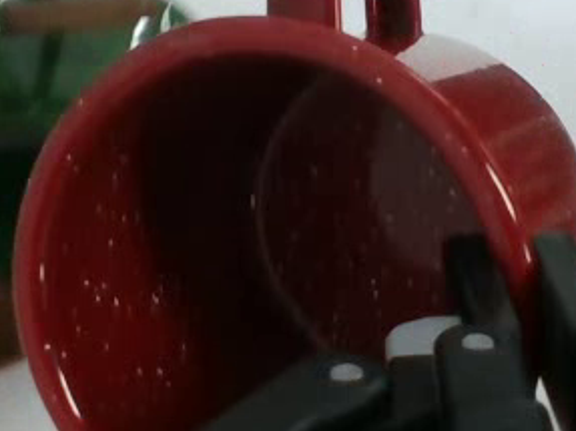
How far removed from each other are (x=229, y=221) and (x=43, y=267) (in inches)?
2.23

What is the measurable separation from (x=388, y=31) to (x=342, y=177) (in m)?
0.03

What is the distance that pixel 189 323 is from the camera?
253 millimetres

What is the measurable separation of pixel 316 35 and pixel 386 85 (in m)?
0.01

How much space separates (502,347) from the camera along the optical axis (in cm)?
14.6

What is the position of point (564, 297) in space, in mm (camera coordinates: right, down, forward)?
(38, 11, 166)

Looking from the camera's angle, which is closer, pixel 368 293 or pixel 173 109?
pixel 173 109

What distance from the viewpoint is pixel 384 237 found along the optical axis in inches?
10.34

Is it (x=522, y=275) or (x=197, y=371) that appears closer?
(x=522, y=275)

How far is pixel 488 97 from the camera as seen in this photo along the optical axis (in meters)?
0.22

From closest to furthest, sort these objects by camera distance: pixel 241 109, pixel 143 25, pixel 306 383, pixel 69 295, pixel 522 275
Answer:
1. pixel 306 383
2. pixel 522 275
3. pixel 69 295
4. pixel 241 109
5. pixel 143 25

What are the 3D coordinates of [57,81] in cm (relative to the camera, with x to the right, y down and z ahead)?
(-6.7, -3.9, 35.3)

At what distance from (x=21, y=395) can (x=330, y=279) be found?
0.21 meters

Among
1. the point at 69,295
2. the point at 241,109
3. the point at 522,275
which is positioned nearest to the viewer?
the point at 522,275

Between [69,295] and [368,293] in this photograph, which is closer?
[69,295]

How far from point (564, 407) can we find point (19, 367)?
311 mm

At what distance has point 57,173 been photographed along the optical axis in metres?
0.21

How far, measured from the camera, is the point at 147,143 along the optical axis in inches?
9.18

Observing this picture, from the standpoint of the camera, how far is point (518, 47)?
56.5 cm

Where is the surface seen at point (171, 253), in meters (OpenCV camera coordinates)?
(-0.024, 0.008, 0.251)

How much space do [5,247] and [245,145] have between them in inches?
6.12

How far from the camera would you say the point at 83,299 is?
0.23 meters

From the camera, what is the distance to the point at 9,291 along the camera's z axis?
0.44 meters
